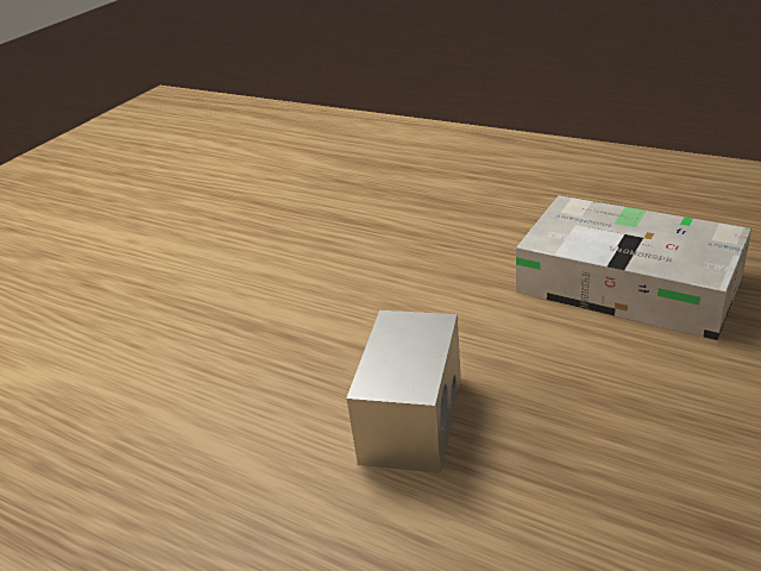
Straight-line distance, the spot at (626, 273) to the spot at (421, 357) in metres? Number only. 0.264
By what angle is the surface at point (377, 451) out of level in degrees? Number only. 90
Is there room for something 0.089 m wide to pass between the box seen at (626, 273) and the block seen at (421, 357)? yes
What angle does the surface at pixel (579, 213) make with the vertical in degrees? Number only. 90
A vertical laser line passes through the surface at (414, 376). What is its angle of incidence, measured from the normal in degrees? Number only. 0
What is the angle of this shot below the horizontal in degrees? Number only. 34
